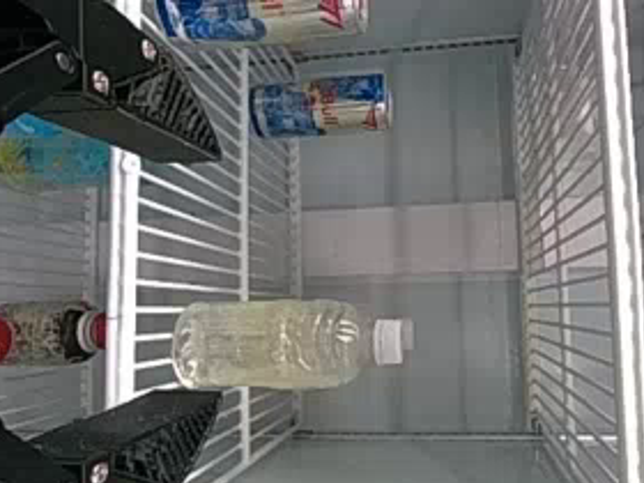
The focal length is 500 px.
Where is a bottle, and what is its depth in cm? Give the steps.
Pixel: (274, 343)
Endpoints: (293, 302), (293, 387)
Apparent size = 387 - 302 = 85 px
True size ≈ 5.7 cm
Distance from the camera = focal length * true size / apparent size = 500 * 5.7 / 85 = 33.5 cm
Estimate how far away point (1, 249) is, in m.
0.550
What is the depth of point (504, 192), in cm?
61.6
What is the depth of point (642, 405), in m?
0.250
